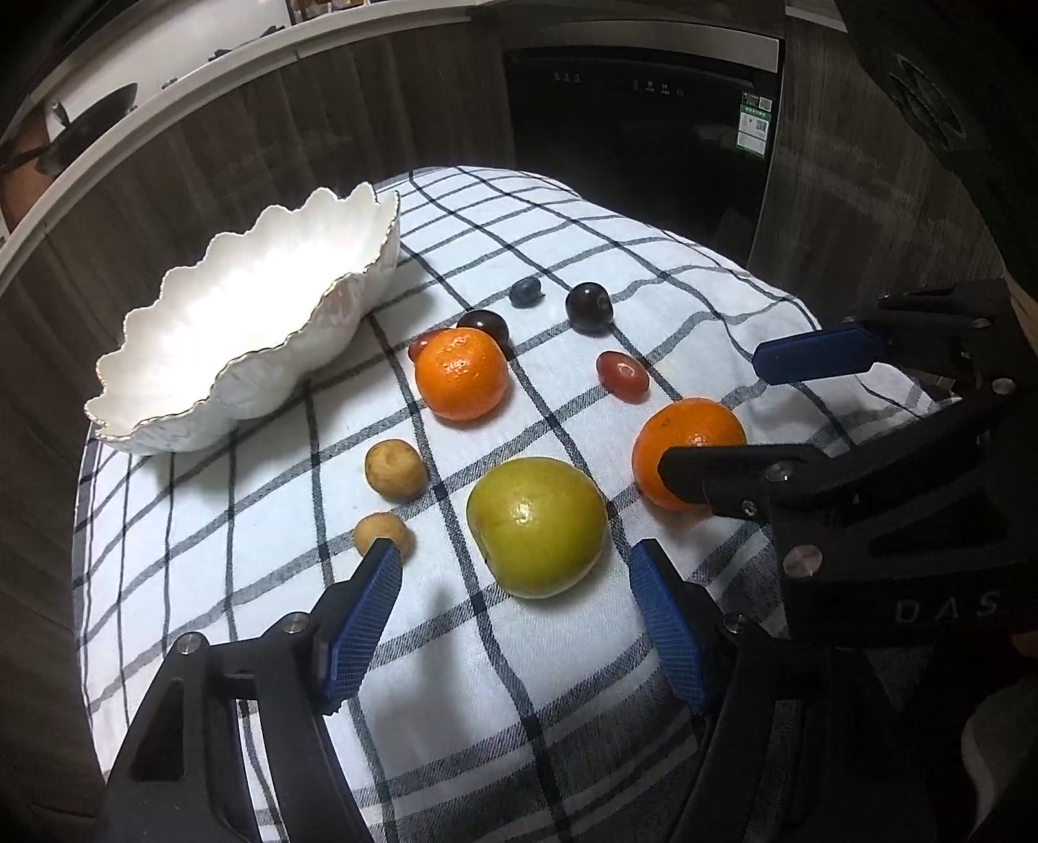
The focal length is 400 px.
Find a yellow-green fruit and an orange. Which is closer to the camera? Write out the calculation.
Yellow-green fruit: pixel (535, 513), depth: about 11.5 cm
Orange: pixel (462, 370), depth: about 17.1 cm
Compare the depths: 11.5 < 17.1
Closer: yellow-green fruit
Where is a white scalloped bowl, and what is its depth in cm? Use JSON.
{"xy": [276, 299], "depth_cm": 29.1}
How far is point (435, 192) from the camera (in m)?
0.377
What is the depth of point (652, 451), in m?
0.138
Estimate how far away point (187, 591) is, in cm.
15.0
